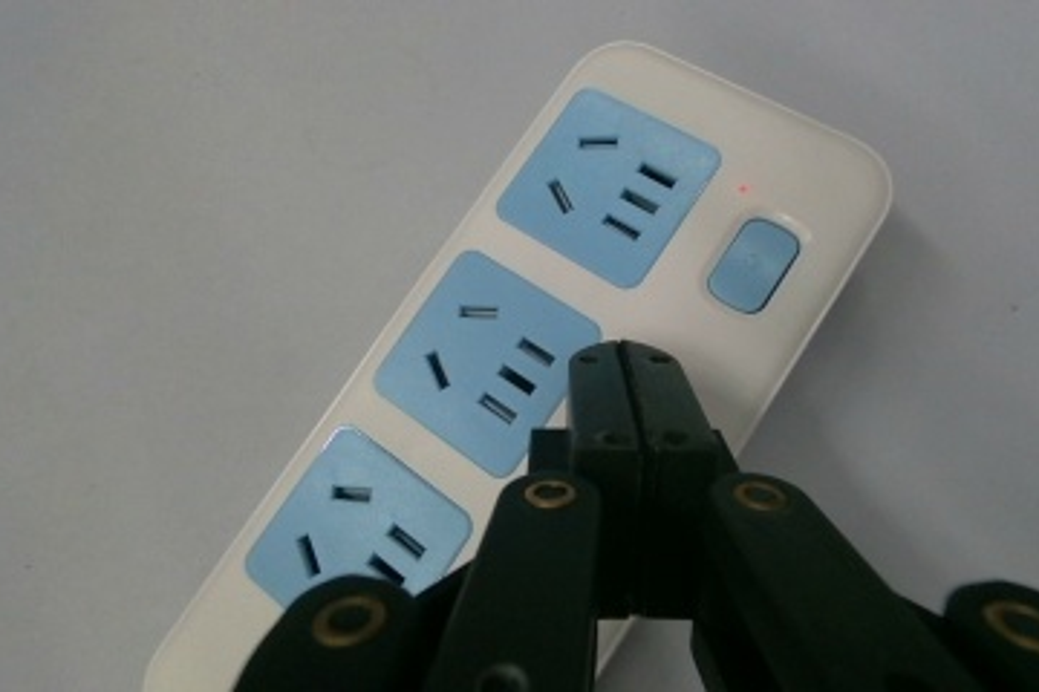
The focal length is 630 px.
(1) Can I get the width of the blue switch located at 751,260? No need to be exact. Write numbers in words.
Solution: one centimetre
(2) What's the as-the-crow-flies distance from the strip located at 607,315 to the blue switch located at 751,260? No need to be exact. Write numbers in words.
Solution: three centimetres
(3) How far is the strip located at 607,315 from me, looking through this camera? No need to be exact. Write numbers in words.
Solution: twelve centimetres
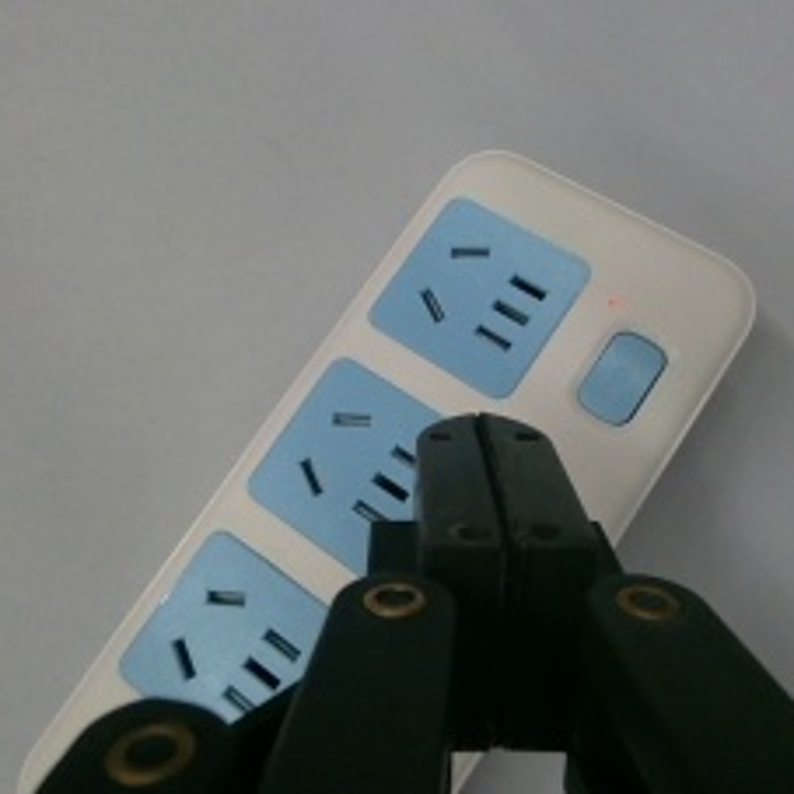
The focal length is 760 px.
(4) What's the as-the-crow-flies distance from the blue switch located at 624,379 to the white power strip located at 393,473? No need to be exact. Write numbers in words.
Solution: five centimetres
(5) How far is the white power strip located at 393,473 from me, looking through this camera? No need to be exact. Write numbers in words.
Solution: fifteen centimetres
